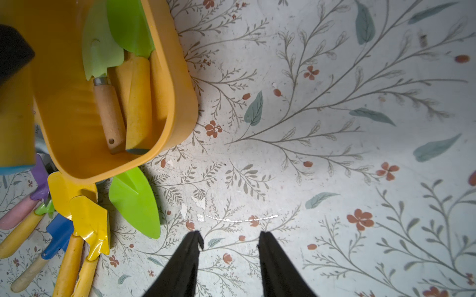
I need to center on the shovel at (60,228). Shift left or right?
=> left
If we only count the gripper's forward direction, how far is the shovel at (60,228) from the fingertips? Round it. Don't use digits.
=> thirteen centimetres
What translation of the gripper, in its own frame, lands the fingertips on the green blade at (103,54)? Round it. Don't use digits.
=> left by sixteen centimetres; up by nine centimetres; forward by seventeen centimetres
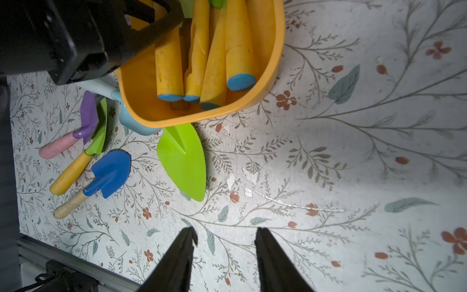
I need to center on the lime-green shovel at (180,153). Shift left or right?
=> left
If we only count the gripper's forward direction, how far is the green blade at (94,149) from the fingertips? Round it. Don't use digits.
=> nineteen centimetres
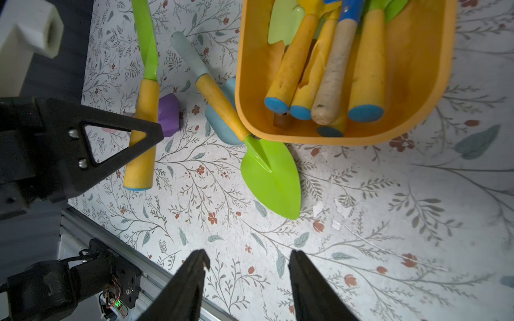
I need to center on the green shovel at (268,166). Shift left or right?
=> right
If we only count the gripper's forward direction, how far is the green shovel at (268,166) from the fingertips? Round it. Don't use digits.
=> fifteen centimetres
